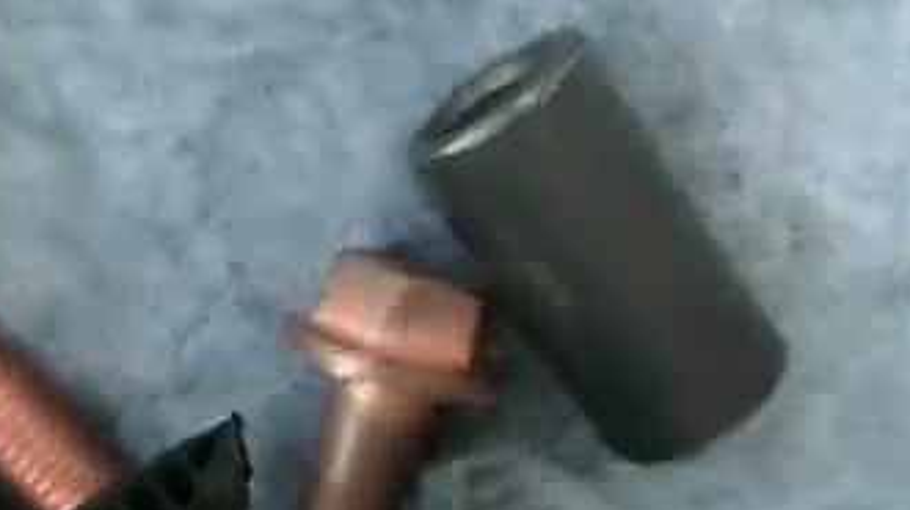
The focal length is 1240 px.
Operator: Length of the loose sleeve?
Robot: 3.6 cm
Operator: What's the actual width across the loose sleeve?
Robot: 1.7 cm
Operator: From the copper bolt at (x=390, y=340), how far is the loose sleeve at (x=597, y=249)?
Robot: 1.8 cm
Operator: Depth estimate for the copper bolt, please.
Robot: 10.3 cm
